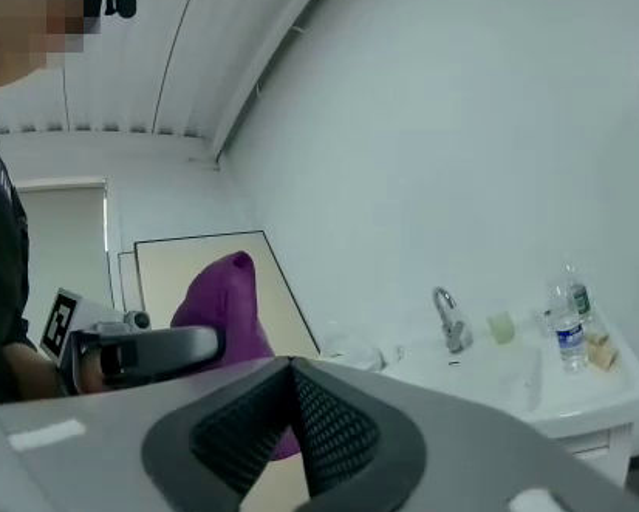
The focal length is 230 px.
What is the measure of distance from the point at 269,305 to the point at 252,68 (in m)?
1.61

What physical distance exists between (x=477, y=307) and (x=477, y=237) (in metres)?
0.26

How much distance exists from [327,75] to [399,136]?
61.0 cm

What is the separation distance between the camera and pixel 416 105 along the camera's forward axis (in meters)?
0.82

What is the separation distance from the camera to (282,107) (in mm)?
1383

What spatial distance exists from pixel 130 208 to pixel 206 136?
1008 millimetres

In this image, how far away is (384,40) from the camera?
0.83m

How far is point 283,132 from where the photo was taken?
4.614 ft

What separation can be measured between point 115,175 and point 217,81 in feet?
3.62

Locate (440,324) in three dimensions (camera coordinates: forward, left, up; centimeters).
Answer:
(89.5, -49.5, -28.0)

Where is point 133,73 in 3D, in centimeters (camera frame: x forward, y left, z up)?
(103.2, 124.9, 125.0)

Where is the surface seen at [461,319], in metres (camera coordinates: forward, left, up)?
(0.774, -0.515, -0.231)

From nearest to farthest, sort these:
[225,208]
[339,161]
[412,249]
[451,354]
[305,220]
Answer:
[451,354] → [412,249] → [339,161] → [305,220] → [225,208]

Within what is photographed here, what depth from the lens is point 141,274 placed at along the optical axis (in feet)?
3.52

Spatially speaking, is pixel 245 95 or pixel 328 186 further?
pixel 245 95

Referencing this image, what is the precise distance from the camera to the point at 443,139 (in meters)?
0.79

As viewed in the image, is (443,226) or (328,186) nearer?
(443,226)

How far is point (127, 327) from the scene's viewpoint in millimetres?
177

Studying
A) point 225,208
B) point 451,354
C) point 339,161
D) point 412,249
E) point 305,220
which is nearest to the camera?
point 451,354

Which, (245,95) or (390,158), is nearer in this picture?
(390,158)

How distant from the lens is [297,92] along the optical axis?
4.155ft

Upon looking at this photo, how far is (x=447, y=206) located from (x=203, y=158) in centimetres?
206.1

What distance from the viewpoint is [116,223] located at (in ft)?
4.25
